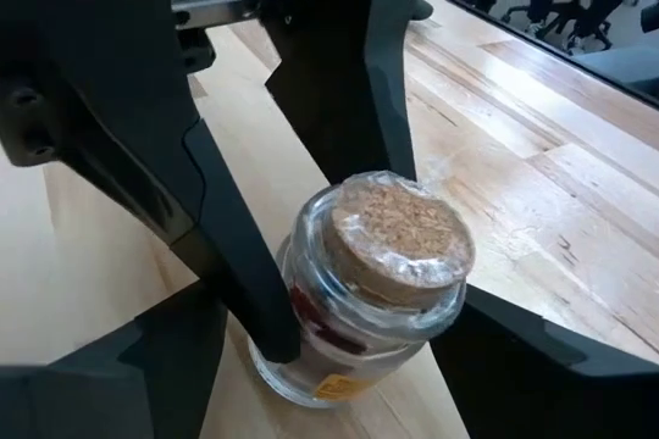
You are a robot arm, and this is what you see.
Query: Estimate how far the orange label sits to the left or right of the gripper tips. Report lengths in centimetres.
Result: right by 0.2 cm
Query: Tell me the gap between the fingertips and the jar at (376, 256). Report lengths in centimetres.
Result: 3.7 cm
